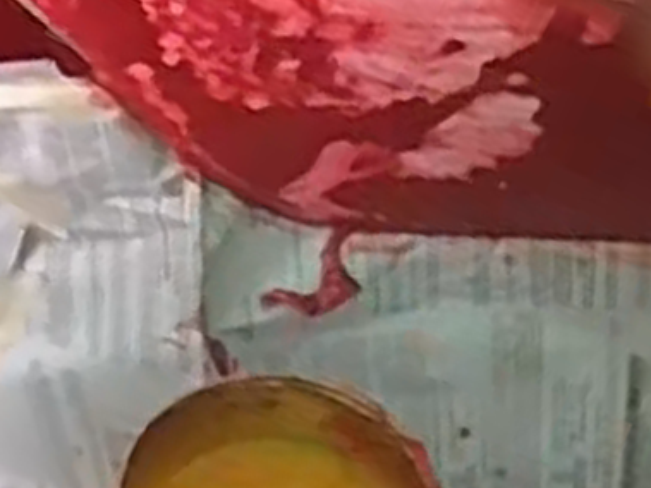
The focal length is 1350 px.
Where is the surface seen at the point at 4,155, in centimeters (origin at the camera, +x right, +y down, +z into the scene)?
(-11.1, -3.1, 48.9)

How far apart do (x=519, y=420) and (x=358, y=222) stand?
0.460ft

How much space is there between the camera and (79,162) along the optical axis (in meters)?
0.49

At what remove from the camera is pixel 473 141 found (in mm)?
478

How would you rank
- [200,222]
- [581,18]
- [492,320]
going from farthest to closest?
1. [492,320]
2. [200,222]
3. [581,18]

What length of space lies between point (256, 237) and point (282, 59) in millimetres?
119

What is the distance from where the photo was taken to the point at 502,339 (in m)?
0.59

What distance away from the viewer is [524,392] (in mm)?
608

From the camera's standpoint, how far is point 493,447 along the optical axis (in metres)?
0.63

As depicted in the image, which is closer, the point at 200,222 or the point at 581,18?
the point at 581,18

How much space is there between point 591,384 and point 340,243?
140 mm

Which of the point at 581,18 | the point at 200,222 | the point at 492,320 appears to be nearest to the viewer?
the point at 581,18

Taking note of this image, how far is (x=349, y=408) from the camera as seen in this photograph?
451 millimetres

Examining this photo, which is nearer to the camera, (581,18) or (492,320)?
(581,18)

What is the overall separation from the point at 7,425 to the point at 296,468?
0.21m

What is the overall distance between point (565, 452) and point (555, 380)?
0.04 meters

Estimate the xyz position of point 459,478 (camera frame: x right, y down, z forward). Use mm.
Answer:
(64, 112, 636)

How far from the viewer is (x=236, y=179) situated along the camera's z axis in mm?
519

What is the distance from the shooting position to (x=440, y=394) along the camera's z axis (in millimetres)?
610

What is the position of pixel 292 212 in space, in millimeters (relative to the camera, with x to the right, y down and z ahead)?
(-12, -12, 535)

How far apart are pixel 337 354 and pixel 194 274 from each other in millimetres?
90

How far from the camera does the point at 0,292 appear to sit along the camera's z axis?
56.2 centimetres
